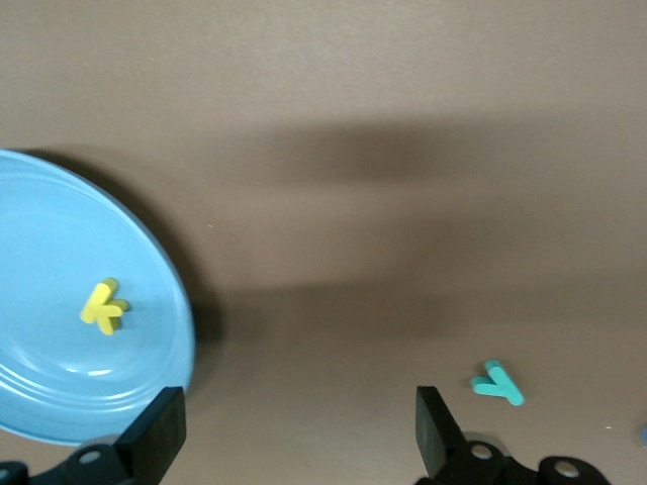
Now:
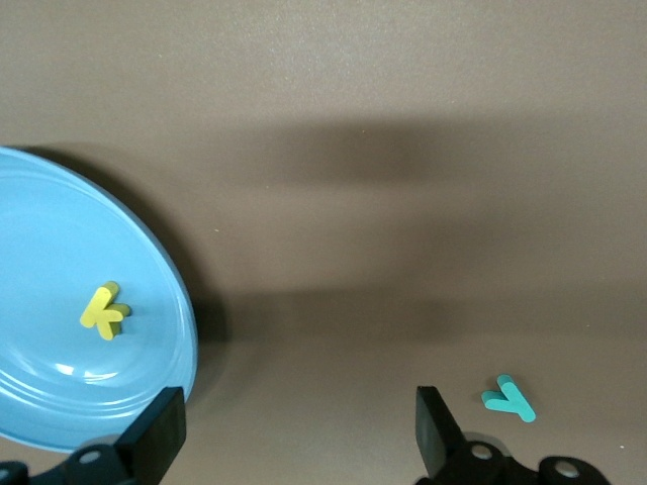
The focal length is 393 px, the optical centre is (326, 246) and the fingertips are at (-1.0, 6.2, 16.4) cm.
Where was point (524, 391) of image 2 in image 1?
[512, 375]
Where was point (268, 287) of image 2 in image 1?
[264, 282]
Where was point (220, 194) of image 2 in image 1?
[214, 191]
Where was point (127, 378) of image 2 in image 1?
[127, 372]
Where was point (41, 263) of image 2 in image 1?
[42, 261]
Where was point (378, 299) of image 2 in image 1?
[373, 292]
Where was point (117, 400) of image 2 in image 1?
[117, 394]
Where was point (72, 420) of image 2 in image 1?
[72, 414]
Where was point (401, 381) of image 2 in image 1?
[396, 371]
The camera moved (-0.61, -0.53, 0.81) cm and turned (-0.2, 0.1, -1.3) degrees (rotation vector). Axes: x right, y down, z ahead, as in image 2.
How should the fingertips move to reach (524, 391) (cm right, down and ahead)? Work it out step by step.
Match in image 1: (512, 375)
Lens distortion: small
Corrected for the turn = (512, 375) rotated by (0.2, -0.1, 1.3) degrees = (508, 378)
Disparity in x = 508 - 524 = -16 px
Pixels from centre = 508 - 326 = 182 px
Depth = (focal length × move right - pixels from centre × move ahead) / disparity = (393 × (-0.61) - 182 × 0.81) / (-16) = (-239.73 - 147.42) / (-16) = -387.15 / (-16) = 24.2 cm
Right of the camera = (x - centre x) × depth / focal length = (524 - 326) × 24.2 / 393 = 12.2 cm
Down from the camera = (y - centre y) × depth / focal length = (391 - 246) × 24.2 / 393 = 8.9 cm
Offset = (right, down, depth) - fingertips = (12.2, 8.9, 24.2) - (-1.0, 6.2, 16.4) = (13.2, 2.7, 7.8) cm
If I closed now, would that point be between the fingertips? no
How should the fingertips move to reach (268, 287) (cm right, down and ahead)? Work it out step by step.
Match in image 1: (264, 282)
Lens distortion: small
Corrected for the turn = (264, 282) rotated by (0.2, -0.1, 1.3) degrees = (263, 279)
Disparity in y = 279 - 287 = -8 px, too small to triangulate
Depth ≈ 22.5 cm
Right of the camera = (x - centre x) × depth / focal length = (268 - 326) × 22.5 / 393 = -3.3 cm
Down from the camera = (y - centre y) × depth / focal length = (287 - 246) × 22.5 / 393 = 2.3 cm
Offset = (right, down, depth) - fingertips = (-3.3, 2.3, 22.5) - (-1.0, 6.2, 16.4) = (-2.3, -3.9, 6.1) cm
If I closed now, would that point be between the fingertips? no
